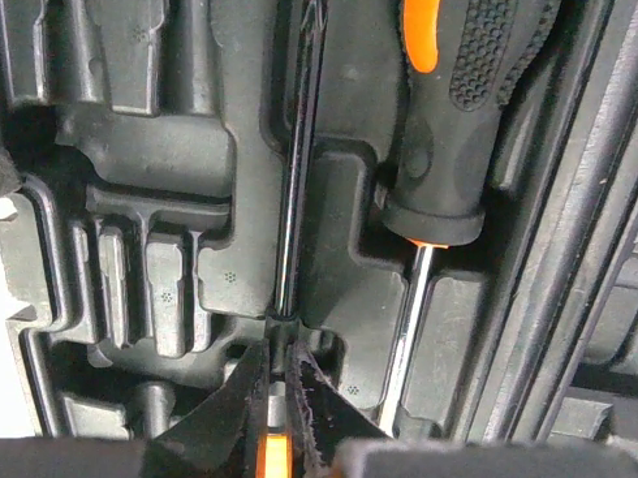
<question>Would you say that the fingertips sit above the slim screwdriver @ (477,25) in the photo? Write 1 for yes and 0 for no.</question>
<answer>0.</answer>
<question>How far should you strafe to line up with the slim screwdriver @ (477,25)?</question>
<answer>38 mm to the right, more or less.</answer>
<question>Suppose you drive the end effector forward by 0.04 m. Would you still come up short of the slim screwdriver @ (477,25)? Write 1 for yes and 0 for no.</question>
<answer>0</answer>
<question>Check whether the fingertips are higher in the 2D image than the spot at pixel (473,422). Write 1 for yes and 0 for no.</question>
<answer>1.</answer>
